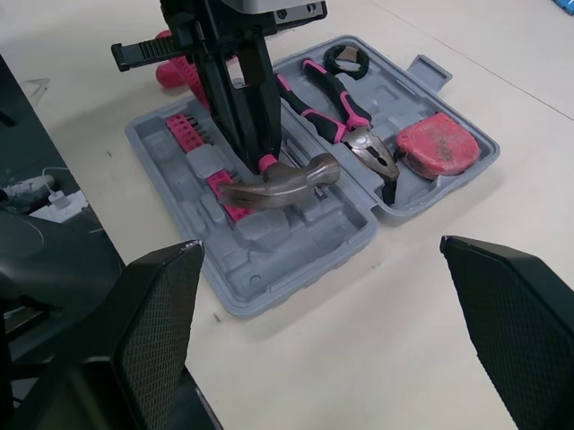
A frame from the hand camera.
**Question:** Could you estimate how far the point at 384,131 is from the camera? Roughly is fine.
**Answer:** 12 in

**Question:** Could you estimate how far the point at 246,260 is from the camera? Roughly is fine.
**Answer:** 10 in

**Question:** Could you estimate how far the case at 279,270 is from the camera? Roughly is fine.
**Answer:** 10 in

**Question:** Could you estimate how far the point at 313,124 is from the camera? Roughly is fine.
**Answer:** 12 in

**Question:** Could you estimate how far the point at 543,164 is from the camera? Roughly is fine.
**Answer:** 12 in

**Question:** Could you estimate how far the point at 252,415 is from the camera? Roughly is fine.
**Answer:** 8 in

